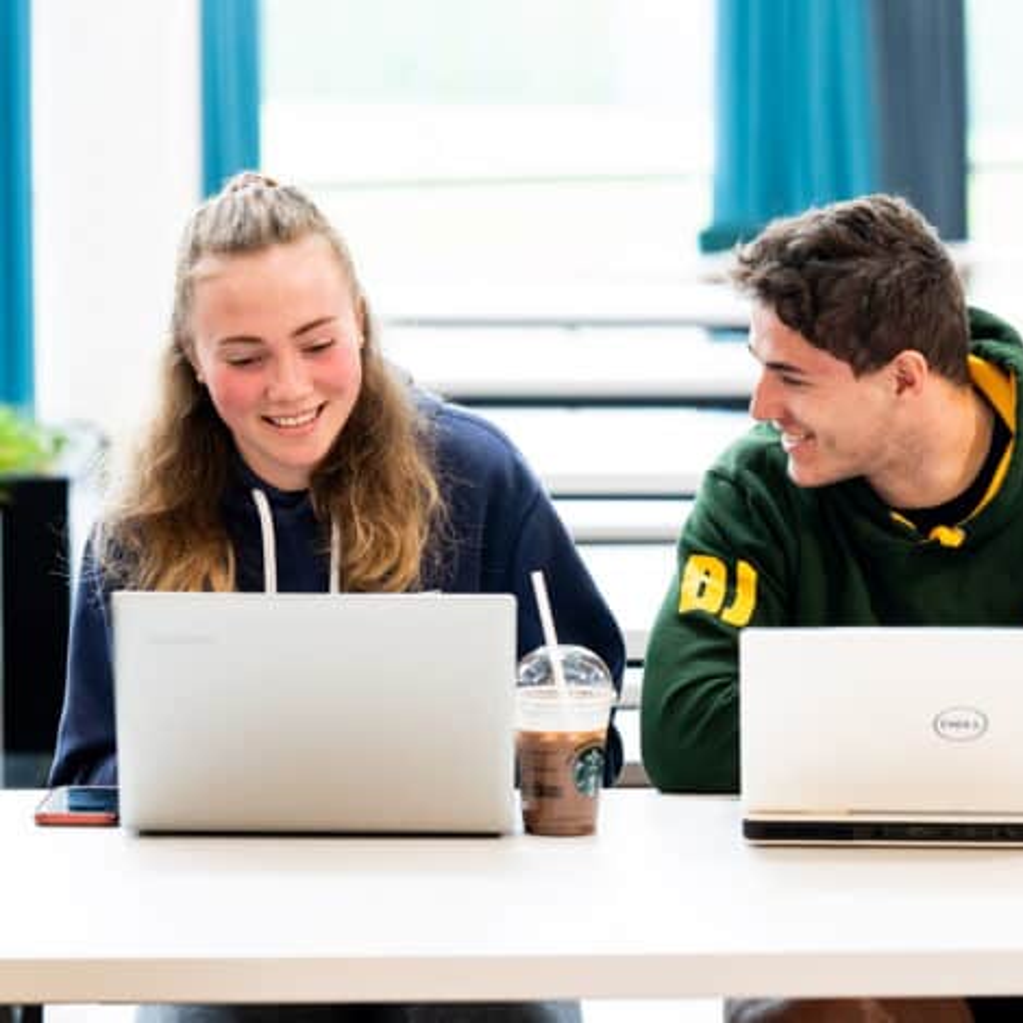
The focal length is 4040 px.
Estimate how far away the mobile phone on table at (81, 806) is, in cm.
319.2
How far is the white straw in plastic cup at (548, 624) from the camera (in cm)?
308.4
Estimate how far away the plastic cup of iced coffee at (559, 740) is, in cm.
307.7
